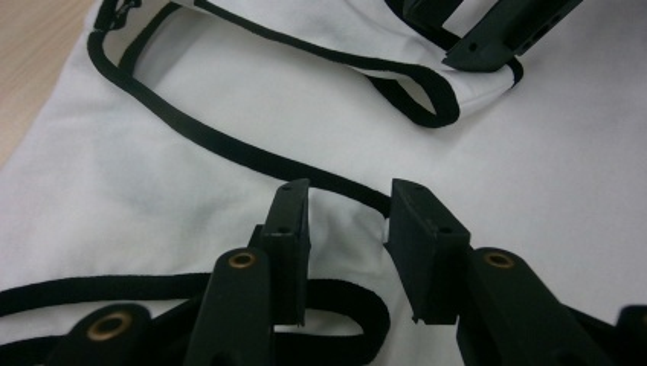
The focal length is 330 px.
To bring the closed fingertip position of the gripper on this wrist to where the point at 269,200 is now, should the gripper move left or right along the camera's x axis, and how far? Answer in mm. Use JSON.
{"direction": "left", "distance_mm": 28}

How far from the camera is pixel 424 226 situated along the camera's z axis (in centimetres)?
7.4

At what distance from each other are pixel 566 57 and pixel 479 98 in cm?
6.0

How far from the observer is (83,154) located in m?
0.146

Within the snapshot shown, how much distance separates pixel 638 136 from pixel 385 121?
0.105 metres

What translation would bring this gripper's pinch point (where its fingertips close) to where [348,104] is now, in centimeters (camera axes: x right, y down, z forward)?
(0.1, -4.0, 2.2)

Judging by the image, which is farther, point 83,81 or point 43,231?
point 83,81

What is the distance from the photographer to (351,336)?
90mm

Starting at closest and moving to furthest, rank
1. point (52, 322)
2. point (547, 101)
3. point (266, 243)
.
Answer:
point (266, 243), point (52, 322), point (547, 101)

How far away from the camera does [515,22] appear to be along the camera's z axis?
0.367 ft

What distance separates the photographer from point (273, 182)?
0.393ft

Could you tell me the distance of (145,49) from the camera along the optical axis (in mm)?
174

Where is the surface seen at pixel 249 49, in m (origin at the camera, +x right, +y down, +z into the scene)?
(-0.038, -0.068, 0.169)

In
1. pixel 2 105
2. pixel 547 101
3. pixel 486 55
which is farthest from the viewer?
pixel 2 105

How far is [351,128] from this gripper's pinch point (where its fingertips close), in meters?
0.033

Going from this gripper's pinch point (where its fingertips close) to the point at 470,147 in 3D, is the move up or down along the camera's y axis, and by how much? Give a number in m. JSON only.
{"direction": "up", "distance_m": 0.021}

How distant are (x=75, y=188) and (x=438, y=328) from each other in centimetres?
14.2

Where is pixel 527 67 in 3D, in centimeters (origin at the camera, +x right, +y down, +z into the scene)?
(9.4, -5.3, 15.2)

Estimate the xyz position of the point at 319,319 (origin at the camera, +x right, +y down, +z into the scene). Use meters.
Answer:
(-0.001, 0.039, 0.094)

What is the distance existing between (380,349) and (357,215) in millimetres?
40

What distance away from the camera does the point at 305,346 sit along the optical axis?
3.51 inches

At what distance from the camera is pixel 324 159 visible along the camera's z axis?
0.405 ft

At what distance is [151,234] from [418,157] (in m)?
0.096

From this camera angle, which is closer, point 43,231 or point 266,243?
point 266,243

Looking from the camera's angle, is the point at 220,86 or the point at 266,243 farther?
the point at 220,86

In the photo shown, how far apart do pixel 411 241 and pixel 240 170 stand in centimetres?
7.4

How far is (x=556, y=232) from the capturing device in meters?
0.108
